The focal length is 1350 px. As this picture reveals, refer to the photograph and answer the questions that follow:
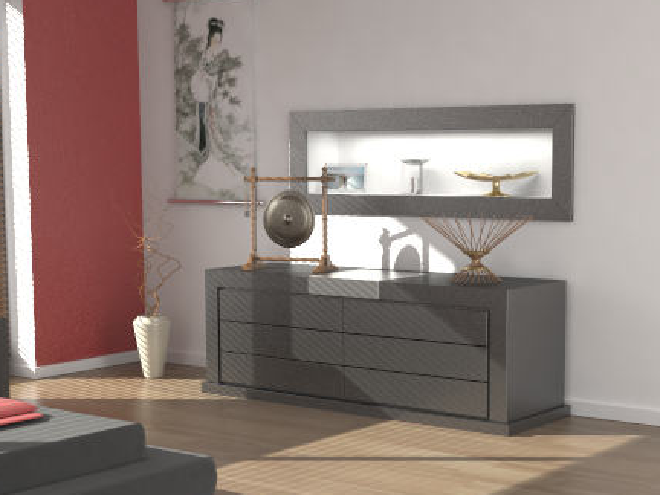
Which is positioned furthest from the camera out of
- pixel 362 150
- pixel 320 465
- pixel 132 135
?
pixel 132 135

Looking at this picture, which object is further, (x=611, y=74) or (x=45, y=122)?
(x=45, y=122)

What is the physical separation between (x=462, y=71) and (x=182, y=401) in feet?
6.63

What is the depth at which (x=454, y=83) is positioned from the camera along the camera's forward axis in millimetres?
6304

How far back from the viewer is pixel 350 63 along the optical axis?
21.9 ft

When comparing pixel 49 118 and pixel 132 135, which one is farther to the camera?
pixel 132 135

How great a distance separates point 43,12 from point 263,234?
1601mm

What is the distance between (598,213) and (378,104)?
4.19 feet

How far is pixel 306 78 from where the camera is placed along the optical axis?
22.5ft

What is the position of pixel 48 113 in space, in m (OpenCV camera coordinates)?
(-1.46, -0.69, 7.08)

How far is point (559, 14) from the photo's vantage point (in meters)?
5.95

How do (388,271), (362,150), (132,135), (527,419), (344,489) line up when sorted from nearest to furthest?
(344,489)
(527,419)
(388,271)
(362,150)
(132,135)

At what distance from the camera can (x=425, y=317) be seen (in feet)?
19.0

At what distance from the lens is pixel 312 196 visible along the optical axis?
269 inches

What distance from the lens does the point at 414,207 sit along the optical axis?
21.2 feet

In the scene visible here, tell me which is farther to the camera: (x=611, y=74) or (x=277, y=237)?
(x=277, y=237)

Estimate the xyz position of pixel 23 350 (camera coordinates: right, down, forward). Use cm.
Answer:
(-162, 54, 711)

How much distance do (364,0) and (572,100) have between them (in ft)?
4.04

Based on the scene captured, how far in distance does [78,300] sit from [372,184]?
1.72 m

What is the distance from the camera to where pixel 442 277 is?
6107mm

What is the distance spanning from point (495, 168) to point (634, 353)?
1186 millimetres

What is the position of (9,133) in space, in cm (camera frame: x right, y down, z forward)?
(-166, -59, 706)

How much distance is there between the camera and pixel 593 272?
592 centimetres
